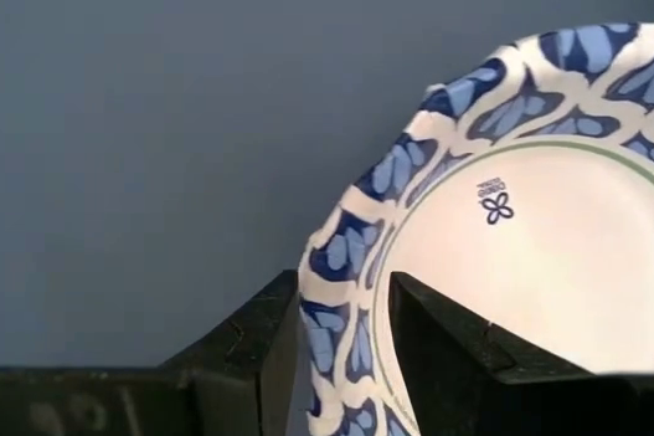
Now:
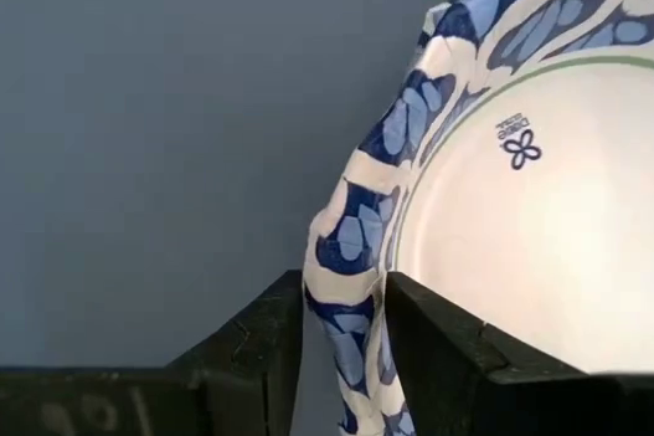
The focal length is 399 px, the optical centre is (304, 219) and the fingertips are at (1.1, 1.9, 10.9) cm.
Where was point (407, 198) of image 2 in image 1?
[393, 232]
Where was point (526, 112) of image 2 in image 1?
[504, 177]
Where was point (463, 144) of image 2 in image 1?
[447, 196]
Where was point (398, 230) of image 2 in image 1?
[383, 257]
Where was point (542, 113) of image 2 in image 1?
[518, 181]
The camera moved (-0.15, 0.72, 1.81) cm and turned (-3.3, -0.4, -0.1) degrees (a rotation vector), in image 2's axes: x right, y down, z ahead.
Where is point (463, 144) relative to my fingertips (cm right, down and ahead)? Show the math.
In image 1: (447, 196)
Lens distortion: small
Without the rotation = (447, 196) rotated by (3.3, 0.4, 0.1) degrees = (451, 173)
Disparity in y = 173 − 144 = 29 px
Pixels from centre = 173 − 219 = -46 px
Depth = (focal length × move down − pixels from centre × move ahead) / disparity = (399 × 0.72 − (-46) × 1.81) / 29 = (287.28 − (-83.26)) / 29 = 370.54 / 29 = 12.8 cm
Right of the camera = (x − centre x) × depth / focal length = (463 − 304) × 12.8 / 399 = 5.1 cm
Down from the camera = (y − centre y) × depth / focal length = (144 − 219) × 12.8 / 399 = -2.4 cm
Offset = (right, down, depth) − fingertips = (5.1, -2.4, 12.8) − (1.1, 1.9, 10.9) = (4.0, -4.3, 1.9) cm
Between the fingers? no
